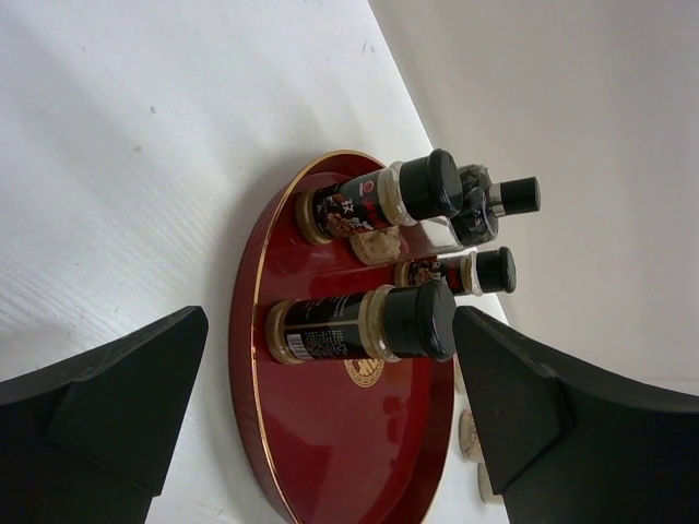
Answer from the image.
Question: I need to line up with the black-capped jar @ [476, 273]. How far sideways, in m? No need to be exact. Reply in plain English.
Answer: With respect to the gripper tips, the lateral displacement of the black-capped jar @ [476, 273] is 0.12 m to the right.

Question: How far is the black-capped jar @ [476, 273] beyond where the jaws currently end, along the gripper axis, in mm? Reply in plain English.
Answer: The fingertips would draw even with the black-capped jar @ [476, 273] after a forward move of 147 mm.

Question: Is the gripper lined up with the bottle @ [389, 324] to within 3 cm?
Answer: no

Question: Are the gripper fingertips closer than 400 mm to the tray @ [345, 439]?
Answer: yes

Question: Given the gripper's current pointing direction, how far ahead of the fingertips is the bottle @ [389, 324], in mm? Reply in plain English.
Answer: The fingertips would draw even with the bottle @ [389, 324] after a forward move of 29 mm.

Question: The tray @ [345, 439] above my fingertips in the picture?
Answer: No.

